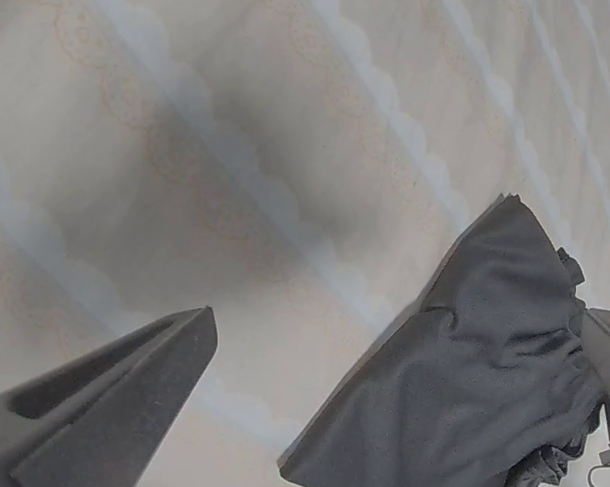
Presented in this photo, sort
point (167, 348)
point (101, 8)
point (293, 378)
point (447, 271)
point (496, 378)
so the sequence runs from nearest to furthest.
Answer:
point (167, 348) → point (101, 8) → point (293, 378) → point (447, 271) → point (496, 378)

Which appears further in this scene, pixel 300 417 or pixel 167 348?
pixel 300 417

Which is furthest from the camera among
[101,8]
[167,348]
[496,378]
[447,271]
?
[496,378]

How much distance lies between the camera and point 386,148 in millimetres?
194

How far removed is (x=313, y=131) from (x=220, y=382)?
0.118 m

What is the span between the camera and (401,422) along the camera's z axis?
22.5 cm

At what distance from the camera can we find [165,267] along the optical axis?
0.161 metres

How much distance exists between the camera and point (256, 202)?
0.171m

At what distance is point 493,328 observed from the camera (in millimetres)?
240

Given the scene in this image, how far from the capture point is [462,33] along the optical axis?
0.653 feet

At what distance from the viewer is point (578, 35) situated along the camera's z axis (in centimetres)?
25.3

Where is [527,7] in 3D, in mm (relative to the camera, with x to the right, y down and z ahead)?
(156, -162, 219)

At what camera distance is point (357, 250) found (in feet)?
0.657

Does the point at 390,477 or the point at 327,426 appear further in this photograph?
the point at 390,477

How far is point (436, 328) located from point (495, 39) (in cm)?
18.3

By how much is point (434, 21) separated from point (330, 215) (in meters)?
0.122

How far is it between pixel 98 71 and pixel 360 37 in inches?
4.62

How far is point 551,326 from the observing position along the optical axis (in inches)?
10.25

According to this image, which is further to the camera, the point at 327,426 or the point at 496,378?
the point at 496,378

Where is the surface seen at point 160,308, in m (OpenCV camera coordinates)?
(-0.057, 0.027, 0.164)

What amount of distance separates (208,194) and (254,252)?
0.105 ft

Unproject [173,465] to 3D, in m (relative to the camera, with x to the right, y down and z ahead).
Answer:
(-0.063, 0.104, 0.185)

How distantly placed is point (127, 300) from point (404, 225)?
5.35 inches
